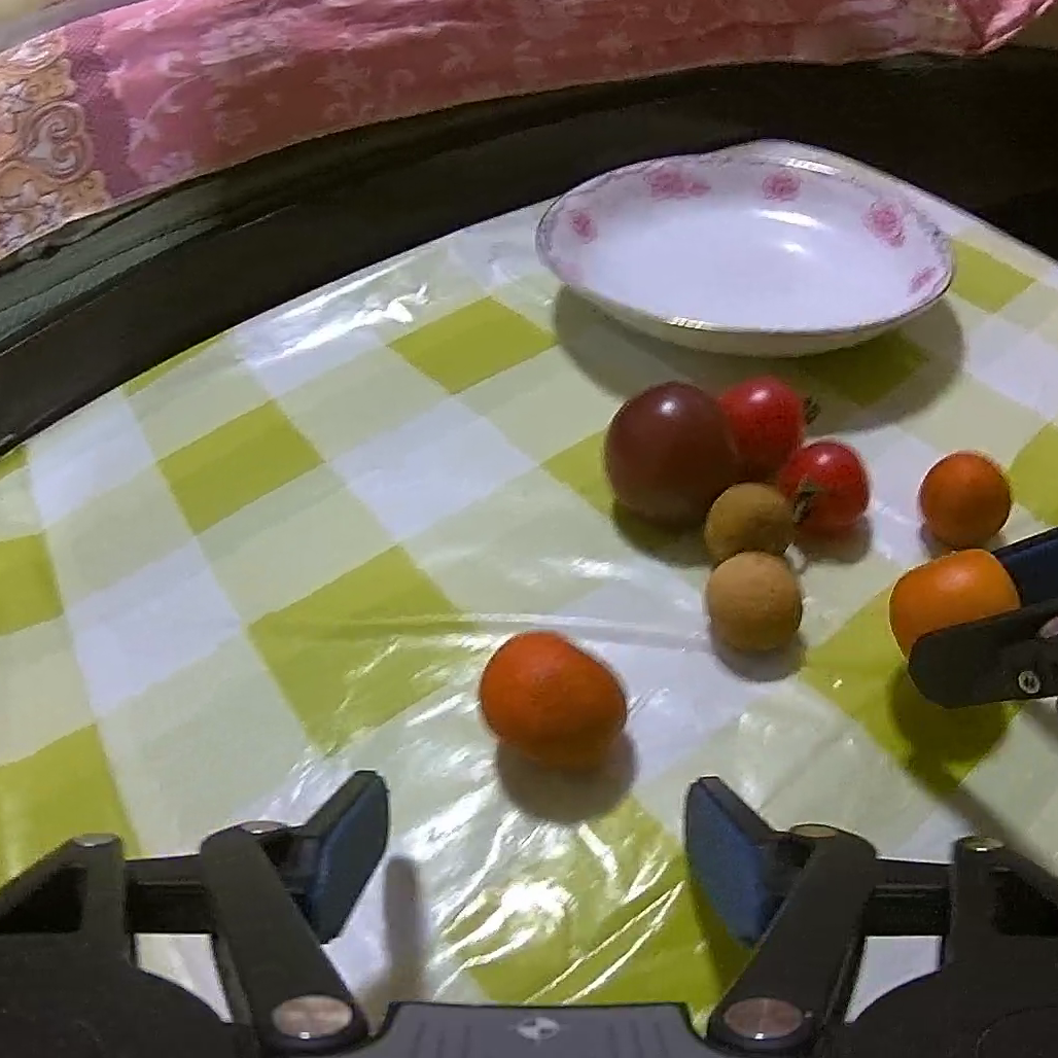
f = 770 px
Which image half, left or right, should the arm drop a lid in so it is on the other side from the red tomato at (824, 480)?
=> left
Would the centre of the photo get closer to the red tomato at (824, 480) if the red tomato at (824, 480) were nudged slightly leftward?
=> yes
Pushing the white floral plate at (715, 252) from its left side in the image, would it travel toward the edge or the middle of the photo?
=> the edge
